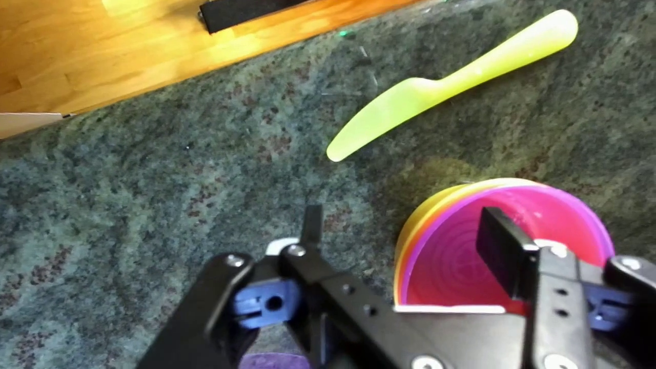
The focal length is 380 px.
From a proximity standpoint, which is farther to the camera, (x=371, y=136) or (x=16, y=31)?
(x=16, y=31)

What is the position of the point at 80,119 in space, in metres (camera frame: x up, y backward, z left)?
(0.041, -0.228, 0.152)

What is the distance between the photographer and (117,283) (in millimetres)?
244

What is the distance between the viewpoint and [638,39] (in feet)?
0.80

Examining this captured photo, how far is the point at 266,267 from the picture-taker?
12.0cm

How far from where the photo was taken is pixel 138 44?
3.441ft

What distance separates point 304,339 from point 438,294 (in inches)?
6.20

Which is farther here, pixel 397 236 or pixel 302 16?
pixel 302 16

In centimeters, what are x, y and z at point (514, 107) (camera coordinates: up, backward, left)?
(5.1, -24.5, -11.9)

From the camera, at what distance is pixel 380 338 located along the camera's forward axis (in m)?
0.07

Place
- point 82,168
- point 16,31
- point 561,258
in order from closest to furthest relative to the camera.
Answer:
point 561,258 < point 82,168 < point 16,31

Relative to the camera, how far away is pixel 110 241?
23.9cm

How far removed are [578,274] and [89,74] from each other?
1.25 metres

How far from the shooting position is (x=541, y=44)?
0.23m

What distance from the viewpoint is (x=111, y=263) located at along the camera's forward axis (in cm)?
24.1

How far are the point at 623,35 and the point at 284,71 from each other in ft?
0.72

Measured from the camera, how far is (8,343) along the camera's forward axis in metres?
0.24

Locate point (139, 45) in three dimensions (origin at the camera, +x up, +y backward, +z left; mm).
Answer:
(392, -1049, 533)

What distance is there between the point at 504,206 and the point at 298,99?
14.3 centimetres

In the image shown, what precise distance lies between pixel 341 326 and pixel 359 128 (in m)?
0.17

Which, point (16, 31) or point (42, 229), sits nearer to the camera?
point (42, 229)

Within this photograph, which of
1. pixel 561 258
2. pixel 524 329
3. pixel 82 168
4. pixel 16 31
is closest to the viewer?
pixel 524 329

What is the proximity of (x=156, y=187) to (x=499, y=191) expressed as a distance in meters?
0.20
